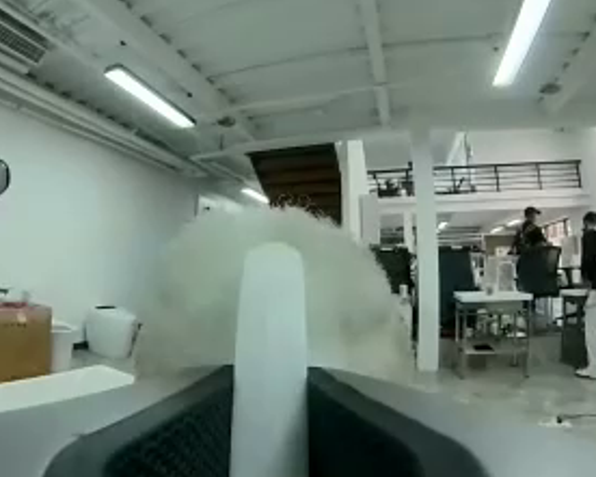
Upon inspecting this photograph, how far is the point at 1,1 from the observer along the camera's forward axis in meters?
1.442

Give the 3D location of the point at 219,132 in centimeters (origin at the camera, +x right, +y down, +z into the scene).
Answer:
(-101.5, -136.8, 400.5)

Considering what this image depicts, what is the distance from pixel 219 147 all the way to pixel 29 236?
104.60 inches

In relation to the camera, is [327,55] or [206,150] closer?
[327,55]

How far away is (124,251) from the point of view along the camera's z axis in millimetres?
3938

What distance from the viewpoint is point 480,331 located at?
3432 millimetres

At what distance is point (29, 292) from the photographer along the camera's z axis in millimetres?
2701

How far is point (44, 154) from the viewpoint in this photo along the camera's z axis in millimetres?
2841

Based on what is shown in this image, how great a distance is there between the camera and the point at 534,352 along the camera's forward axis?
3159 mm

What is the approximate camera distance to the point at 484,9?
6.257 ft

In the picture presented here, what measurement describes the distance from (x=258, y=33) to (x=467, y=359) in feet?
12.615

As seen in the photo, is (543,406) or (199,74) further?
(199,74)

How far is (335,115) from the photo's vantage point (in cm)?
374.4

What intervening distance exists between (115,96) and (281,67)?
1895mm

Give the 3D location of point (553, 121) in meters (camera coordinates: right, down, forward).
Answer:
(2.956, -1.266, 3.102)

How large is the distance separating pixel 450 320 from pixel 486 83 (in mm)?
2535

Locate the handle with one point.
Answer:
[266,393]
